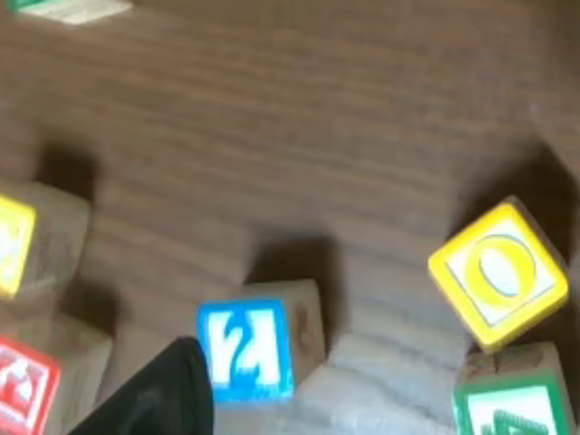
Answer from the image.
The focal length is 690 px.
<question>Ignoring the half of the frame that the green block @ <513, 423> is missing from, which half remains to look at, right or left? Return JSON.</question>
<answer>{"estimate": "right"}</answer>
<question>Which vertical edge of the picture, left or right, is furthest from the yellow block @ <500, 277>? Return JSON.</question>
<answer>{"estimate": "left"}</answer>
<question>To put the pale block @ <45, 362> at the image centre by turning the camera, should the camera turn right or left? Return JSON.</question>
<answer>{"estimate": "left"}</answer>
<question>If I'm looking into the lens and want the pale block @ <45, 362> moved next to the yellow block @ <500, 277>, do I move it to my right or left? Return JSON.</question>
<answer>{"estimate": "left"}</answer>
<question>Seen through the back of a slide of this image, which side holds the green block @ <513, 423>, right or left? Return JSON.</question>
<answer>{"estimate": "left"}</answer>
